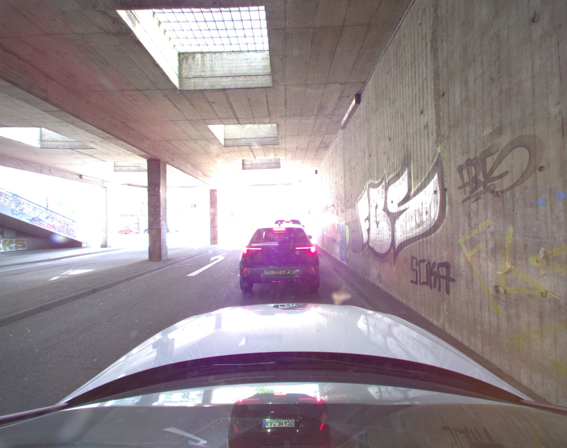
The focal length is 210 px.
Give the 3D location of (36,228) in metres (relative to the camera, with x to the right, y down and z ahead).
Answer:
(-15.58, 0.37, 13.15)

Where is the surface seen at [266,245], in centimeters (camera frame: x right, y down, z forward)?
(-44, 47, 451)

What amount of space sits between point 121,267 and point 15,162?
9.36 m

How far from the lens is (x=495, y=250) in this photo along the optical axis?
2.08 m

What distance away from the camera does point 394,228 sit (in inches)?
159

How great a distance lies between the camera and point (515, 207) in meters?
1.91

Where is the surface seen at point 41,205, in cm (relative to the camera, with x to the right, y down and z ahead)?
(-1684, -115, 1453)

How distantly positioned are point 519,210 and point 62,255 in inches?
705

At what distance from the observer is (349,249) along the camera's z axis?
6.93 m

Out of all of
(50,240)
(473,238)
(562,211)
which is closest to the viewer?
(562,211)

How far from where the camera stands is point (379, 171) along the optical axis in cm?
463

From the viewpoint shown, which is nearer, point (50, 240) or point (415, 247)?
point (415, 247)

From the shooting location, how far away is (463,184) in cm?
245

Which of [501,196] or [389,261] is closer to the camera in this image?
[501,196]

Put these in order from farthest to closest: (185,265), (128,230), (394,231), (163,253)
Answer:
1. (128,230)
2. (163,253)
3. (185,265)
4. (394,231)

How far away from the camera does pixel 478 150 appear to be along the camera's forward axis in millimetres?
2262

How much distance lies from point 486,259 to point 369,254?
3085 mm

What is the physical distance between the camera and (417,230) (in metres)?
3.33

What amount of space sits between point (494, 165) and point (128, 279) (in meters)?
7.79

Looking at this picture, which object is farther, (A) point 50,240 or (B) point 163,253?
(A) point 50,240

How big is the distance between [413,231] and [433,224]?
19.4 inches

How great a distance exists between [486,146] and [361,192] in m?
3.62

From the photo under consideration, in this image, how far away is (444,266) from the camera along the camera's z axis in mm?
2761
